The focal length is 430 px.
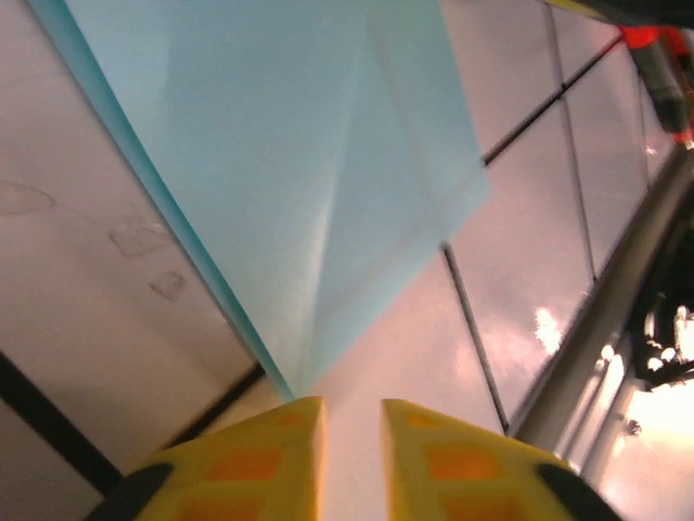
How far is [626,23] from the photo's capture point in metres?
0.085

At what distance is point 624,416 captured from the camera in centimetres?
27.7

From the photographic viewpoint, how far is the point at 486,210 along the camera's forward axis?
146 millimetres

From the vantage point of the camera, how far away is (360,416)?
0.113 metres

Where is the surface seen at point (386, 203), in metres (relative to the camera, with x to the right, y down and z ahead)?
(0.011, -0.016, 0.113)

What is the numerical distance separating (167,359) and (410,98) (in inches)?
3.49

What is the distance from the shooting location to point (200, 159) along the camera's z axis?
7.9 centimetres

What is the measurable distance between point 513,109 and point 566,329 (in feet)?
0.358

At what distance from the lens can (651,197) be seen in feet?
0.914

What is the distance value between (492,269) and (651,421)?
27.6 cm

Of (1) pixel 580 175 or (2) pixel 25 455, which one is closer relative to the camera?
(2) pixel 25 455

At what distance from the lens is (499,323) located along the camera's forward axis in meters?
0.158

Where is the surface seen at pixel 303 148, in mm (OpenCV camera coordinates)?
(-9, -25, 94)

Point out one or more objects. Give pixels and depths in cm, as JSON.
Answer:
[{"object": "paper", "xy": [315, 162], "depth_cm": 9.7}]

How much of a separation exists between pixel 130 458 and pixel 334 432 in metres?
0.048

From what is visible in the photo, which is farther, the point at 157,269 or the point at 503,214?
the point at 503,214

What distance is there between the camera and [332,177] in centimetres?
10.0

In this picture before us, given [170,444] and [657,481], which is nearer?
[170,444]
